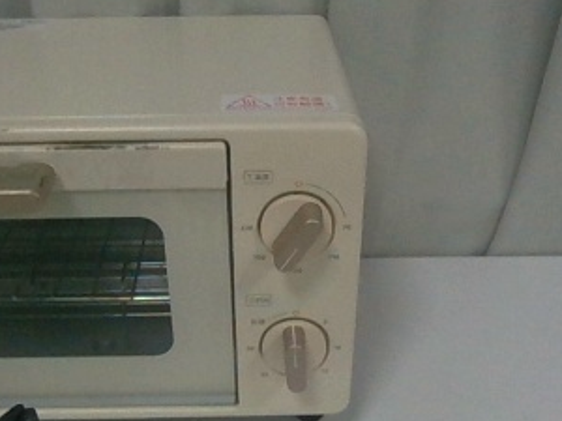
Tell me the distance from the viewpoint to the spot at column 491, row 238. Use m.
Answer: Around 0.636 metres.
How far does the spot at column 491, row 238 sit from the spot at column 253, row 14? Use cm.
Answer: It comes to 27.8 centimetres.
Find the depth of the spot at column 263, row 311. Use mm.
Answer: Depth: 391 millimetres.
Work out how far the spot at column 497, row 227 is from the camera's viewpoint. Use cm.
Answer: About 62.9 centimetres.
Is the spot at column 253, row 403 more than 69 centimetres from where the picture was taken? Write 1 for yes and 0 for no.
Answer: 0
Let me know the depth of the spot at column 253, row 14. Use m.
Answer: Close to 0.520 metres.
